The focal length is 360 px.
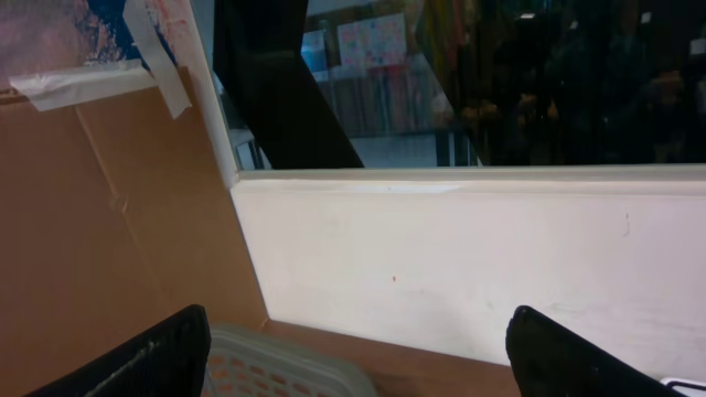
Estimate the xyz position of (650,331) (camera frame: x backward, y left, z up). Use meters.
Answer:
(-0.541, -0.450, -0.202)

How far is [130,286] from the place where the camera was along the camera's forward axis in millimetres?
574

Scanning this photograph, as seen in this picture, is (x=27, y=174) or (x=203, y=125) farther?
(x=203, y=125)

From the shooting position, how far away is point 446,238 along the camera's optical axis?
2.020ft

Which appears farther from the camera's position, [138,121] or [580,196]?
[138,121]

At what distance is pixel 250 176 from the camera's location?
775 mm

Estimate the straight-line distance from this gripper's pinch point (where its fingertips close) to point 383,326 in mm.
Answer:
707

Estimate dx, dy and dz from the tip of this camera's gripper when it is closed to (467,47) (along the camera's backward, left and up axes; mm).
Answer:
(-426, -164, 255)

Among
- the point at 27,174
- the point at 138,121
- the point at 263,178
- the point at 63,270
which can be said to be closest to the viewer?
the point at 27,174

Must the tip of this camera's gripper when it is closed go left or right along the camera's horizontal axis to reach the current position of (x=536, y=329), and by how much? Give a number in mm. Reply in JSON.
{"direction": "right", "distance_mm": 42}

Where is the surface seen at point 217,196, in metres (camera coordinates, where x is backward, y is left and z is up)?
(-0.738, 0.283, 0.005)

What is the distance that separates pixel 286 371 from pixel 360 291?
1.113ft

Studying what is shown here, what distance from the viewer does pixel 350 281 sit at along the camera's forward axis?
2.435 feet

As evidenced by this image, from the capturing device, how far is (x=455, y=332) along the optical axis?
2.259 ft

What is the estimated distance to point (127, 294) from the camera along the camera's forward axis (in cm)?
57.0

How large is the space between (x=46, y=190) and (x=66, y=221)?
0.157 feet

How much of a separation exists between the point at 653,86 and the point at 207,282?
0.795 m

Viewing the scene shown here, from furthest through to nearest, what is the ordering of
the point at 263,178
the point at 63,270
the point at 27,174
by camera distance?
the point at 263,178, the point at 63,270, the point at 27,174

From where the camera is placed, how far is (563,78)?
491 millimetres

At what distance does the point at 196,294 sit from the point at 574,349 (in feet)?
2.414

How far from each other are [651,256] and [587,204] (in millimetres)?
113

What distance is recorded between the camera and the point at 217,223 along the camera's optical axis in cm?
74.0

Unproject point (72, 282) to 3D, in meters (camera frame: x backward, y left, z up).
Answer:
(-0.498, 0.398, -0.118)

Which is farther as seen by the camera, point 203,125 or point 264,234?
point 264,234

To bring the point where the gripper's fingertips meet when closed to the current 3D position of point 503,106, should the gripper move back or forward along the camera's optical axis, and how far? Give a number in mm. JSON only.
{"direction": "forward", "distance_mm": 440}

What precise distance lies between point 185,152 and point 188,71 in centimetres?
15.4

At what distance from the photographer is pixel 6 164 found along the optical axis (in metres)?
0.432
